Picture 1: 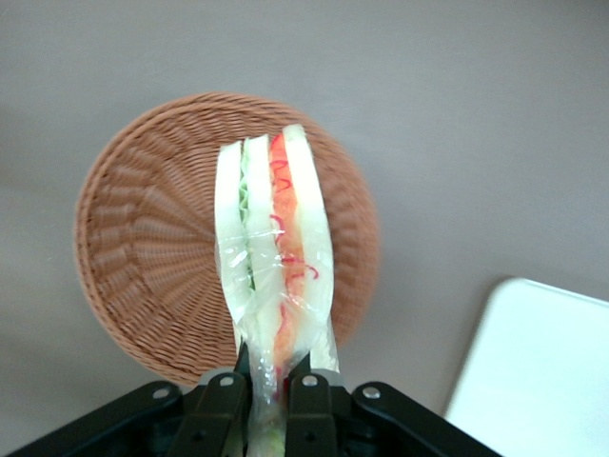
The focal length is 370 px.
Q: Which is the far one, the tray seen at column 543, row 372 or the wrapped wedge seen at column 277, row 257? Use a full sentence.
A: Out of the tray seen at column 543, row 372 and the wrapped wedge seen at column 277, row 257, the one further from the camera is the tray.
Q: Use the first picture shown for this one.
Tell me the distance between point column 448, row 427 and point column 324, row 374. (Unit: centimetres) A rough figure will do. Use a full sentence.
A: Between point column 448, row 427 and point column 324, row 374, the distance is 5 cm.
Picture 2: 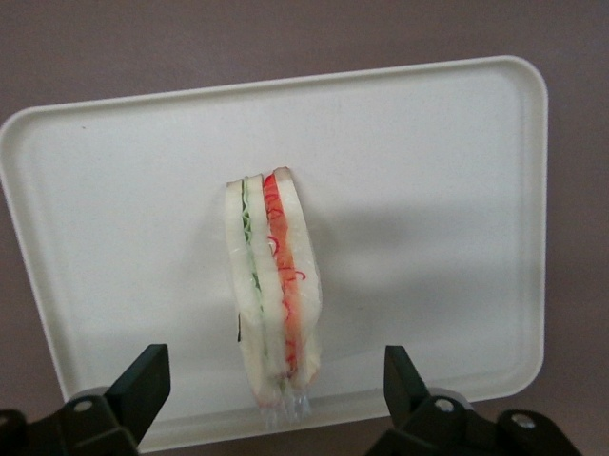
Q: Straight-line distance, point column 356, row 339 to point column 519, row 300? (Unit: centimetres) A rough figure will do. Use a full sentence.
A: The segment joining point column 356, row 339 and point column 519, row 300 has a length of 14 cm.
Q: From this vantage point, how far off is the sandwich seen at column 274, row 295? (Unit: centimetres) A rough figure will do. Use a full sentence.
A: The camera is separated from the sandwich seen at column 274, row 295 by 21 cm.
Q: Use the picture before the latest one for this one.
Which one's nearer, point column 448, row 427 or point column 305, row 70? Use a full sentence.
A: Of point column 448, row 427 and point column 305, row 70, the one in front from the camera's view is point column 448, row 427.
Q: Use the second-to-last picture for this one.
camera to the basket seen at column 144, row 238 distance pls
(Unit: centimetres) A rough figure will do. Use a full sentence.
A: The range from the camera to the basket seen at column 144, row 238 is 40 cm.
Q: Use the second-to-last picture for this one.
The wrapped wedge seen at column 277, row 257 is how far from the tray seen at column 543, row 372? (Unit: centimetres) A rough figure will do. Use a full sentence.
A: The straight-line distance between the tray seen at column 543, row 372 and the wrapped wedge seen at column 277, row 257 is 44 cm.
